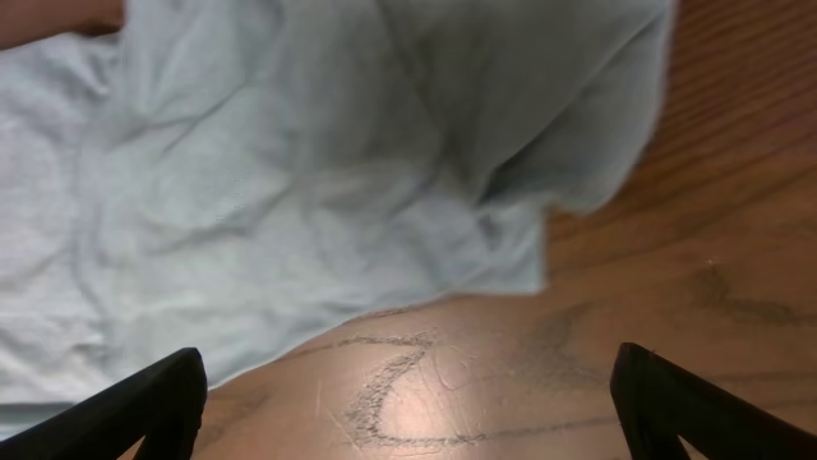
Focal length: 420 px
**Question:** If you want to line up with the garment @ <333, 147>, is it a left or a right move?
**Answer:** I'm going with left.

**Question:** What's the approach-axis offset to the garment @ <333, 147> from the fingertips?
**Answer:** It's 117 mm.

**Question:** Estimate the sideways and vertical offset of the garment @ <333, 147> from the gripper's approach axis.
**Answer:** Shift 33 mm to the left and 26 mm up.

